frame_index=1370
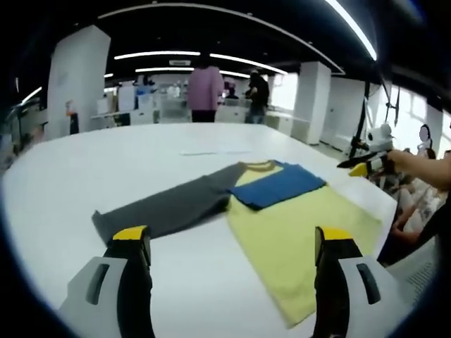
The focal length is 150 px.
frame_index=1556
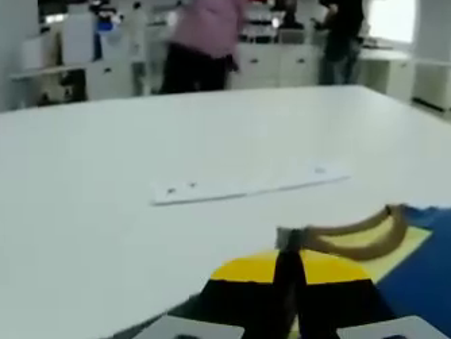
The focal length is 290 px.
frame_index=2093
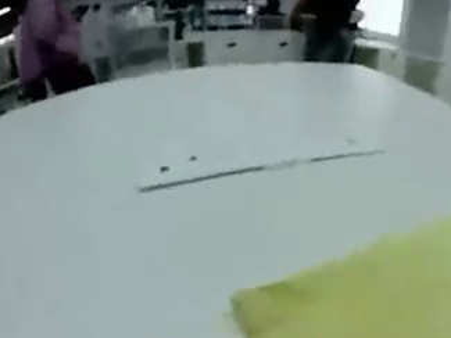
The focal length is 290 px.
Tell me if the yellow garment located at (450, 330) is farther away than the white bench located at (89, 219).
No

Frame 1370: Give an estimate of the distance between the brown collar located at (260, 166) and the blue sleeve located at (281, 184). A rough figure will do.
~11 centimeters

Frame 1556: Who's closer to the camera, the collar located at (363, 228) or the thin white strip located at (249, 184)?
The collar

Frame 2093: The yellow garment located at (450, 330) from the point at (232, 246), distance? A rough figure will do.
~16 centimeters

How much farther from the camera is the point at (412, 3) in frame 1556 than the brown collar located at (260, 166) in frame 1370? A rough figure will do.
309 centimeters

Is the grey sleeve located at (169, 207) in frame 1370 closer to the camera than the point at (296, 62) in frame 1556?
Yes

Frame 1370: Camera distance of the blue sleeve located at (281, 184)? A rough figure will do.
~38 centimeters

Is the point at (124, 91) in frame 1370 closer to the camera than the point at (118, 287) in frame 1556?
No

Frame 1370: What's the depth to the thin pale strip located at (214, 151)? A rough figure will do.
~56 centimeters

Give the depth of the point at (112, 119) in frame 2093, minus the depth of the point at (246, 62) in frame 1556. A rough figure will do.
-172 centimeters

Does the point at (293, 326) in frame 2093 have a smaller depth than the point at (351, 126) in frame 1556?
Yes

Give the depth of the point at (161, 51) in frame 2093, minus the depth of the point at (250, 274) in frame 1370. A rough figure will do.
179 centimeters

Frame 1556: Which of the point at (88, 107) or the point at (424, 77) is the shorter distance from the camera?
The point at (88, 107)

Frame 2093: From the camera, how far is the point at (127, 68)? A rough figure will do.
~197 centimeters

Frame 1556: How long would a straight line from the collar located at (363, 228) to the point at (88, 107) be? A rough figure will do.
~83 centimeters

